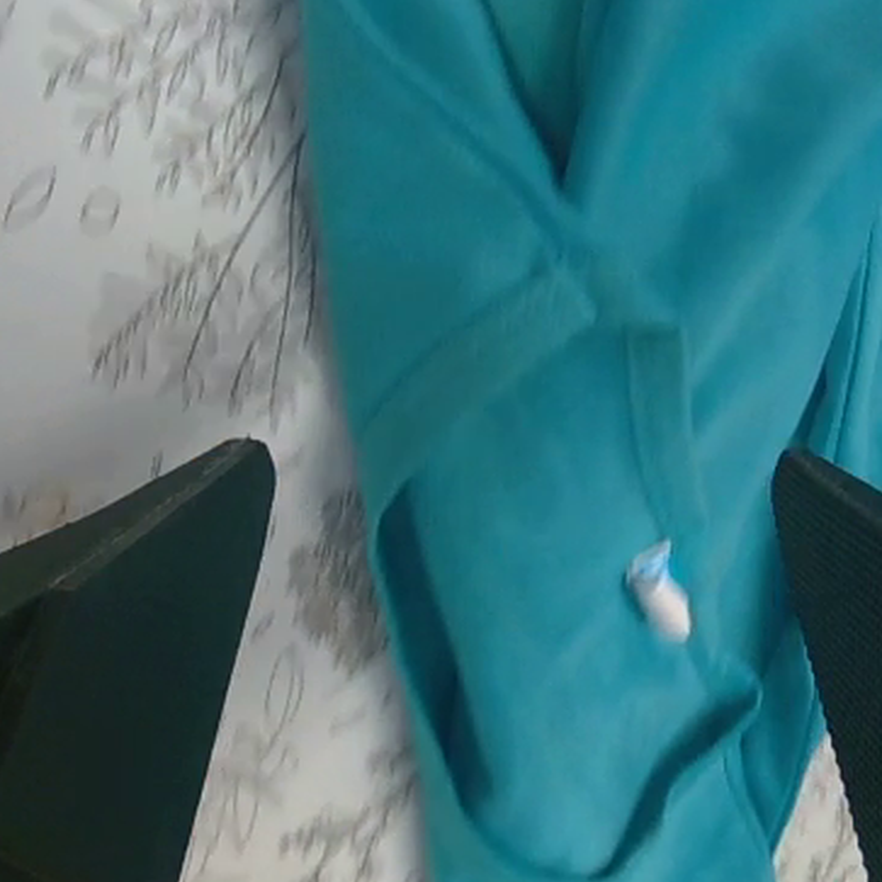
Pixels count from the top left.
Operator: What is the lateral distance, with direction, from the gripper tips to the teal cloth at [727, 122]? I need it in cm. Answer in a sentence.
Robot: In the left-right direction, the teal cloth at [727, 122] is displaced from the claw by 4.5 centimetres to the right.
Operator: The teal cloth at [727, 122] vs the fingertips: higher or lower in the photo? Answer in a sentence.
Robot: In the photo, the teal cloth at [727, 122] appears higher than the fingertips.
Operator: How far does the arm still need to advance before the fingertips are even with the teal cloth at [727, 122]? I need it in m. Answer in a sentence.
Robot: For the fingertips to be even with the teal cloth at [727, 122], the arm must advance 0.085 metres.
